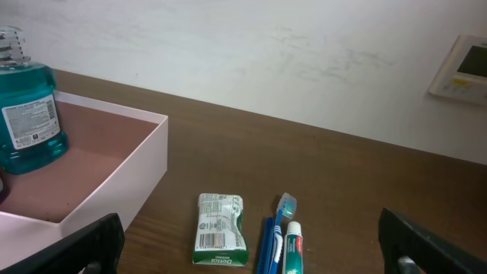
If a detector's box for the green soap packet at (221, 250) landed squarely on the bottle at (34, 144), is the box displaced to the right or left of where it belongs? left
Which way, left or right, would the green soap packet at (221, 250) travel in the picture if someone kicked it straight away from the bottle at (34, 144)? right
If you read the image row by row starting at the bottom edge, which of the green soap packet at (221, 250) or the bottle at (34, 144) comes up first? the green soap packet
If you swept your eyes up from the bottom edge of the picture, which of the bottle at (34, 144) or the green soap packet at (221, 250) would you come to first? the green soap packet
